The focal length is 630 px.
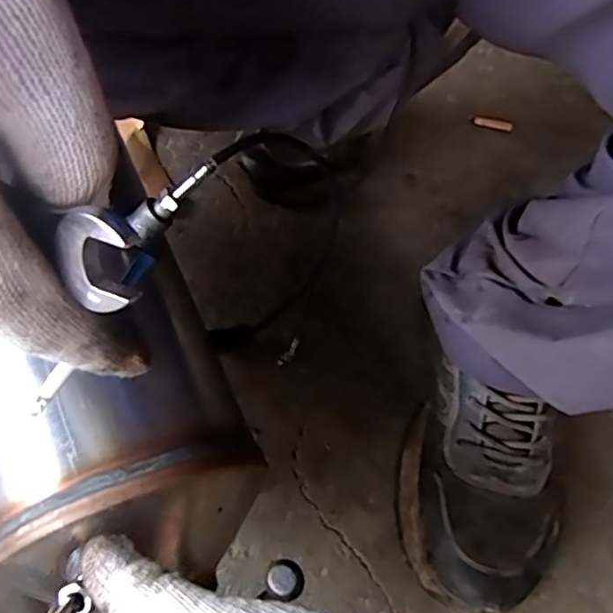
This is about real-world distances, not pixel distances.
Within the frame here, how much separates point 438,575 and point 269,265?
0.278 metres

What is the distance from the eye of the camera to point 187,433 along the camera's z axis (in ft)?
0.931

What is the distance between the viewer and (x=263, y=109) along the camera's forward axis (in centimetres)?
45.7

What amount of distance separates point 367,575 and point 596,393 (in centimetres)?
20.8

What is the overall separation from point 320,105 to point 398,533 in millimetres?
315

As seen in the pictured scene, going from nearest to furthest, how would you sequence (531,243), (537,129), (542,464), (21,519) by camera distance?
(21,519), (531,243), (542,464), (537,129)

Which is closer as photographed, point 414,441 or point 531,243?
point 531,243

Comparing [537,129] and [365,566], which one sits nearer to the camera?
[365,566]

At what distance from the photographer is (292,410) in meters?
0.505

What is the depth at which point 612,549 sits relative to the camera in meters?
0.504

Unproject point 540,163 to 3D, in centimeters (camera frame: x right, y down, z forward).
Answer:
(22.1, -13.9, 68.0)

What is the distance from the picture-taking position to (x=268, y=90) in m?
0.449

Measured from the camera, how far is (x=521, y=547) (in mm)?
435

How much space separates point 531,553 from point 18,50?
0.425 m

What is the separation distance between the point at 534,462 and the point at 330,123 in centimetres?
28.4

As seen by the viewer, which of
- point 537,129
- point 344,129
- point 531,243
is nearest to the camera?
point 531,243

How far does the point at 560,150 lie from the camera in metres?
0.690

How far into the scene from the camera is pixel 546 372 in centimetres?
35.1

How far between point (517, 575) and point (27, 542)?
12.26 inches

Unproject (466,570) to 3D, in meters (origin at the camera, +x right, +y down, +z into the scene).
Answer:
(0.098, 0.169, 0.426)

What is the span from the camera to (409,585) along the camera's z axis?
18.05 inches

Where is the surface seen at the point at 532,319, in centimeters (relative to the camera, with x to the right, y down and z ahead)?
(11.6, 0.7, 36.5)

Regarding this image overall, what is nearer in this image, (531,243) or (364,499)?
(531,243)
